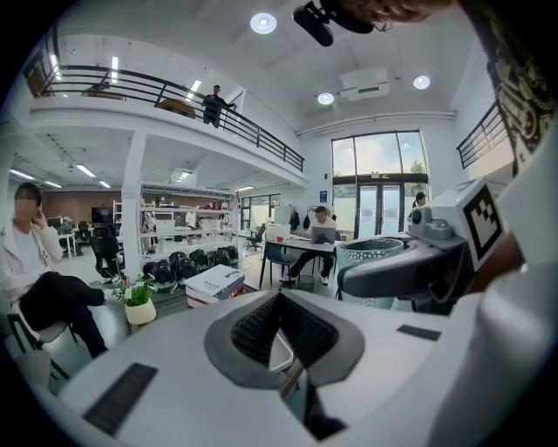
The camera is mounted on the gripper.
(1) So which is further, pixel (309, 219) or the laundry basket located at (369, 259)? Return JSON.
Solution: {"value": "pixel (309, 219)"}
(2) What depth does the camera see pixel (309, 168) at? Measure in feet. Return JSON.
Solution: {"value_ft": 17.0}
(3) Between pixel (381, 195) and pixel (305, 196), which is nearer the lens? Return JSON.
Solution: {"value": "pixel (381, 195)"}
